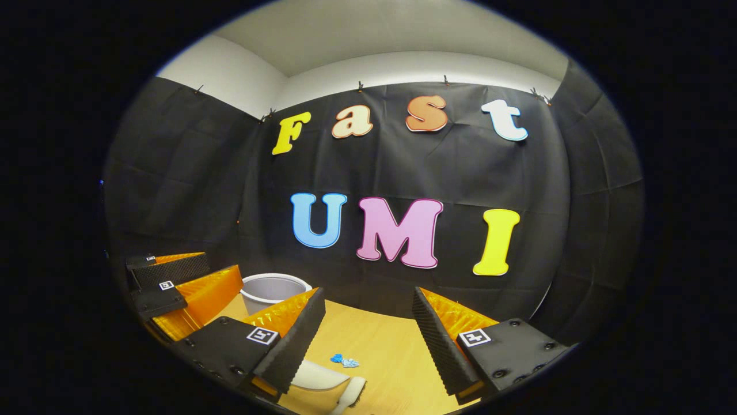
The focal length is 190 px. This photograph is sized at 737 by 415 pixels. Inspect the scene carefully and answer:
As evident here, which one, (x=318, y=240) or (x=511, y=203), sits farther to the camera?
(x=318, y=240)

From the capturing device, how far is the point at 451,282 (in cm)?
86.0

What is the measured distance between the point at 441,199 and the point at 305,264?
3.648 ft

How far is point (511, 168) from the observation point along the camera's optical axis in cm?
73.1

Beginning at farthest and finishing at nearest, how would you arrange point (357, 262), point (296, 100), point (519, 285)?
point (296, 100), point (357, 262), point (519, 285)

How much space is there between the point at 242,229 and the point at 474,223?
2004mm

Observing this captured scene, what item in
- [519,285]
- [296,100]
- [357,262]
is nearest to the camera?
[519,285]

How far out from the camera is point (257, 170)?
1625mm

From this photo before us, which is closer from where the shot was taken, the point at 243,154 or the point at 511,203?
the point at 511,203

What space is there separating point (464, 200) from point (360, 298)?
0.943 meters

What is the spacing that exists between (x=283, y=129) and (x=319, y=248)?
4.399 ft

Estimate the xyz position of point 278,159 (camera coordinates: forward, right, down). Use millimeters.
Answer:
(1513, -858, -546)

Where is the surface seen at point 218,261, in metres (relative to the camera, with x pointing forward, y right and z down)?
(1.277, -1.479, 0.550)

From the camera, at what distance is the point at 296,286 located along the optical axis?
0.776m

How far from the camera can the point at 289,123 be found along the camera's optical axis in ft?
4.898

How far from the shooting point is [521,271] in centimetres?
68.8

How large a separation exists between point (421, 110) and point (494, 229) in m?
0.876

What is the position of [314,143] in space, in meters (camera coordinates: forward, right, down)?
(1.339, -0.450, -0.613)

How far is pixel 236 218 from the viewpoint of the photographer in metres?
1.533

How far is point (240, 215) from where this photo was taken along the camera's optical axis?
1590mm

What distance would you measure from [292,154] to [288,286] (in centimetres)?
121.5

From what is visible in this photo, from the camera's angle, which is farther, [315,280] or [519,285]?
[315,280]

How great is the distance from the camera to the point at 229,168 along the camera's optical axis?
4.688 feet
